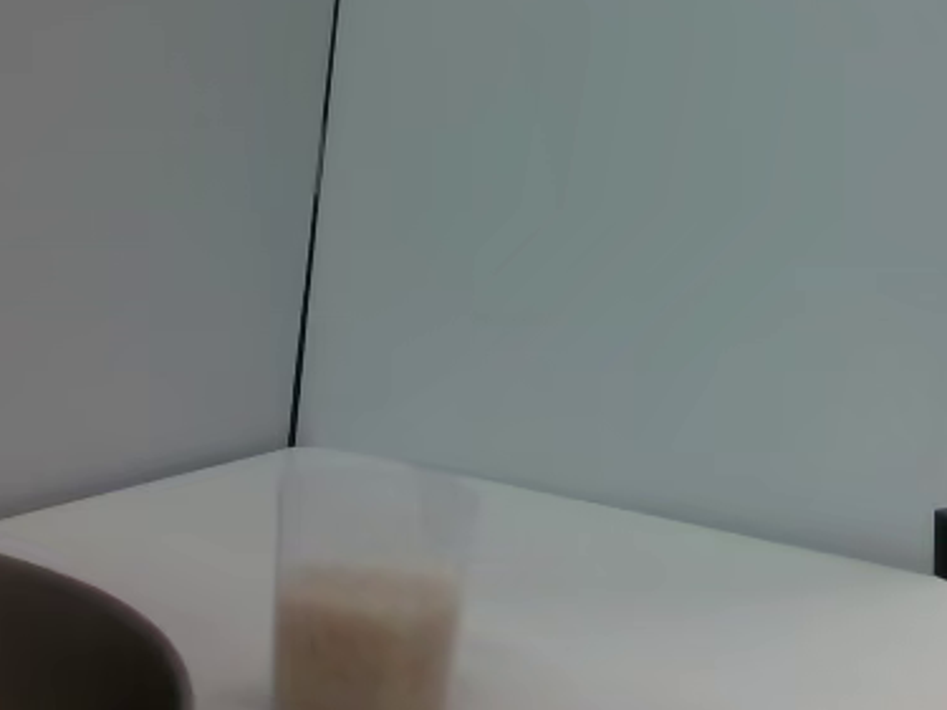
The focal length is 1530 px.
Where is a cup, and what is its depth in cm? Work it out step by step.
Location: (375, 541)
Edges: (276, 586), (461, 613)
Size in the image = √((461 − 276)² + (613 − 586)²) = 187 px
Physical size ≈ 6.1 cm
Distance from the camera = focal length × physical size / size in the image = 1530 × 6.1 / 187 = 49.9 cm
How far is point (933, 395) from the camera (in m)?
0.80
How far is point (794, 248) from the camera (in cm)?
82.9
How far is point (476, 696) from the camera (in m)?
0.56
